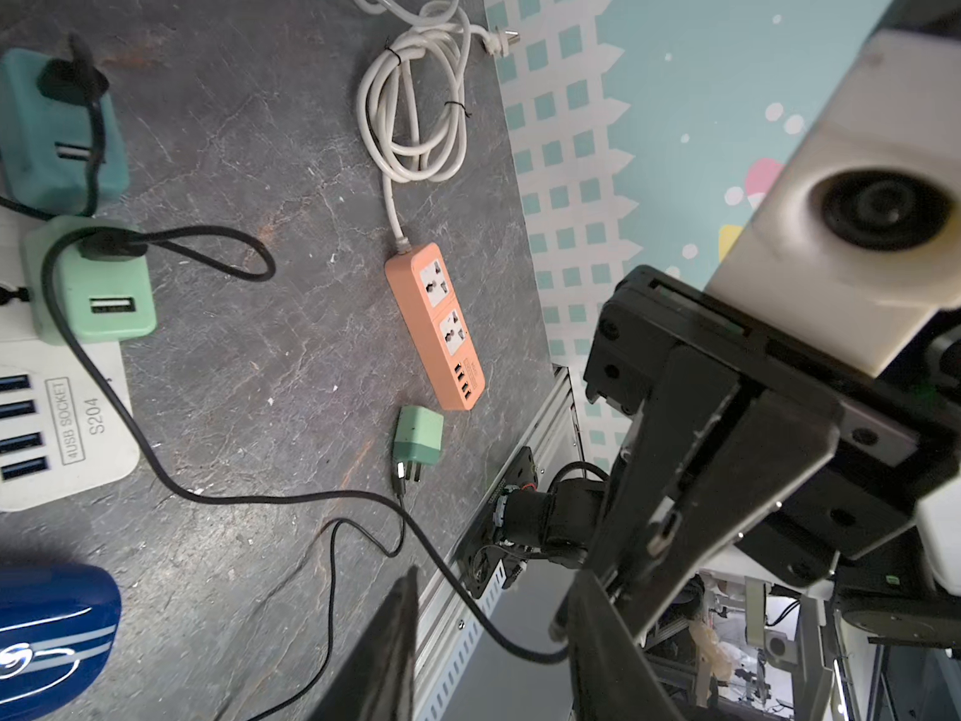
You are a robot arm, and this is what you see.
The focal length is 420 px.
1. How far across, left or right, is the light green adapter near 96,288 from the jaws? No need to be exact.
It comes to 14 cm left.
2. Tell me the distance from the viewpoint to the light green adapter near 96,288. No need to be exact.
Estimated at 15 cm.
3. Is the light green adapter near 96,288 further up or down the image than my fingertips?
The light green adapter near 96,288 is further up in the image.
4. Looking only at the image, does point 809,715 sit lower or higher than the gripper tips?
In the image, point 809,715 appears lower than the gripper tips.
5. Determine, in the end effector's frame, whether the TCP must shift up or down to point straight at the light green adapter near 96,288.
It's up in the gripper's frame.
